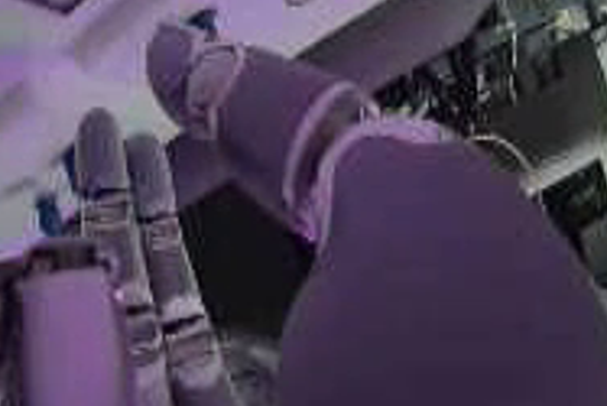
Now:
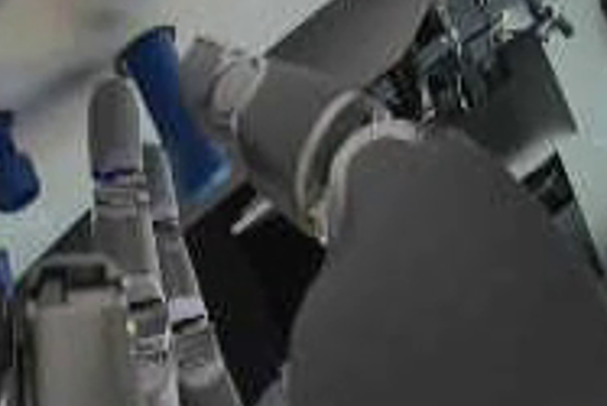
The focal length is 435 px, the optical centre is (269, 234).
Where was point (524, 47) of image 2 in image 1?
[578, 49]
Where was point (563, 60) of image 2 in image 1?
out of view
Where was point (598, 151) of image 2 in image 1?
out of view
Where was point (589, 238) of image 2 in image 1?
out of view
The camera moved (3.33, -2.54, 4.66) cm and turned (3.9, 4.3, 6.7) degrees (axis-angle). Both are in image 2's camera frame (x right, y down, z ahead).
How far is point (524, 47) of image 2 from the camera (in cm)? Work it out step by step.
In image 1: (578, 49)
Lens distortion: too large to triangulate
Depth by eye ≈ 128.6 cm
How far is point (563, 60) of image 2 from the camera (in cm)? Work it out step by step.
In image 1: out of view, so can't triangulate
Depth by eye ≈ 240.4 cm
